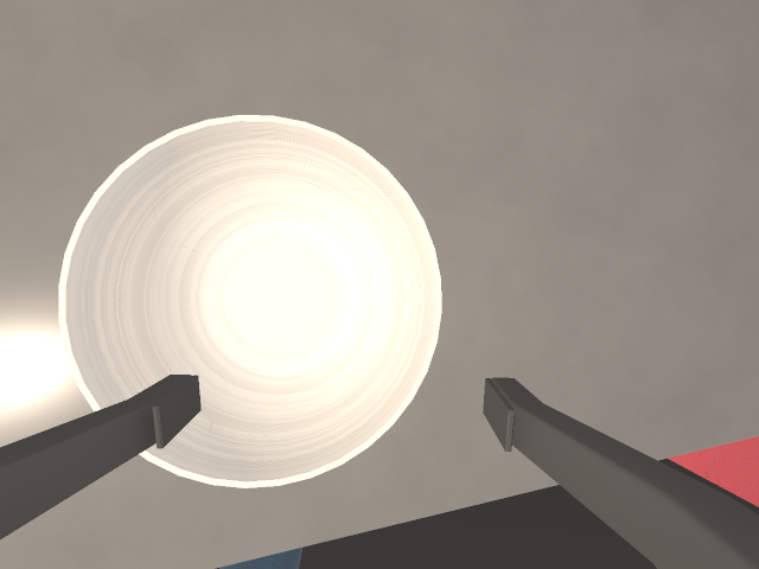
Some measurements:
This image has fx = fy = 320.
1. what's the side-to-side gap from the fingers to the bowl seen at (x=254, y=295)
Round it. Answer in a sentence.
In the left-right direction, the bowl is displaced from the claw by 6 centimetres to the left.
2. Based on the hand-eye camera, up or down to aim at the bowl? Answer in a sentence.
Pointing the TCP at the bowl means moving it in the image up.
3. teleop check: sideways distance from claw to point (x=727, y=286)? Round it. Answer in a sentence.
The side offset from the fingertips to point (x=727, y=286) works out to 27 centimetres to the right.
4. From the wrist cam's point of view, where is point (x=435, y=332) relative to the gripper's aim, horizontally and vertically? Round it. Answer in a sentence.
Aiming the tool tip at point (x=435, y=332) without moving forward requires 4 centimetres to the right and 1 centimetre up.
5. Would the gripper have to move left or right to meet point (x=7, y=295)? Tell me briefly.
Relative to the gripper, point (x=7, y=295) is on the left.
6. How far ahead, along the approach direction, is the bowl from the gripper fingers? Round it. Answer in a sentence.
Moving straight along its axis, the tool tip reaches the level of the bowl after 8 centimetres.
